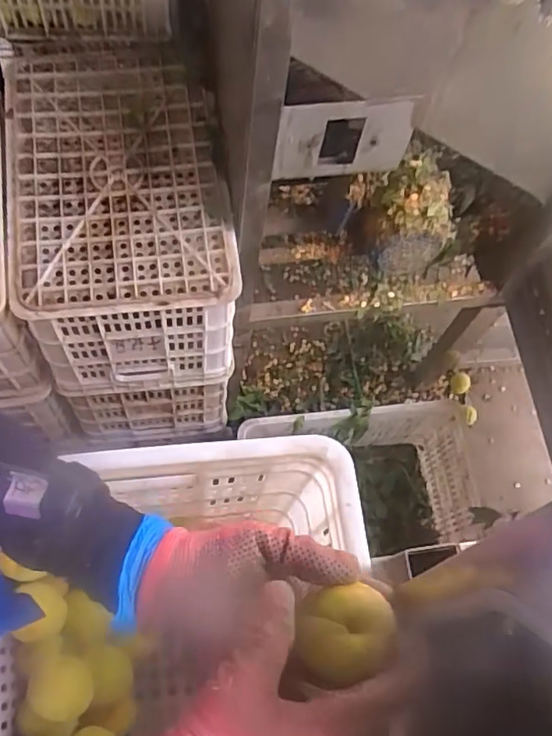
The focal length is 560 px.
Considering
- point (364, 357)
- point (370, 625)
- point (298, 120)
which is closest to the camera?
point (370, 625)

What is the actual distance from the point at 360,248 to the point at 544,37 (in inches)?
19.24

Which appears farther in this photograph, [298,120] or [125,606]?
[298,120]

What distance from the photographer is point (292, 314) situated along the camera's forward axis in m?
1.172

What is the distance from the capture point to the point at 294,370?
5.259 feet

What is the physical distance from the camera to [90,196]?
927 mm

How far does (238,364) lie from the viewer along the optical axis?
158.8 centimetres

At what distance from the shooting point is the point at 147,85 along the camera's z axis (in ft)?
3.365

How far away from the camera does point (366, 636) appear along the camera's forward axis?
11.27 inches

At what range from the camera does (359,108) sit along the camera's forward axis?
0.821 metres

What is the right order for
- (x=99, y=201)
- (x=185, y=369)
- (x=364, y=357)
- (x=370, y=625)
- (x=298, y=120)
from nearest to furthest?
1. (x=370, y=625)
2. (x=298, y=120)
3. (x=99, y=201)
4. (x=185, y=369)
5. (x=364, y=357)

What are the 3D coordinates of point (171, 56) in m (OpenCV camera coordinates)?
(-0.192, -0.494, 1.053)

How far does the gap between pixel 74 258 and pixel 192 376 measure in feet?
1.028

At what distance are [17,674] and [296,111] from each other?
29.51 inches

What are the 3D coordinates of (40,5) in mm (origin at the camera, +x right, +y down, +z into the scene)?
(-390, -549, 989)

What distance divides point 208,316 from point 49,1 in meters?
0.557

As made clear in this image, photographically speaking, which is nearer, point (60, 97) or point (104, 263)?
point (104, 263)

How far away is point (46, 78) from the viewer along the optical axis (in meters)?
1.010

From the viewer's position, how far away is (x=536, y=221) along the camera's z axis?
1.149m

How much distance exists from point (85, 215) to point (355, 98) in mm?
422

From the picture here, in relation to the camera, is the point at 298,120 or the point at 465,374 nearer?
the point at 298,120

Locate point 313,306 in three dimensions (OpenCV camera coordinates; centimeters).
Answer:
(6.0, -9.4, 117.6)

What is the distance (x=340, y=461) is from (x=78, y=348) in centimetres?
60.6
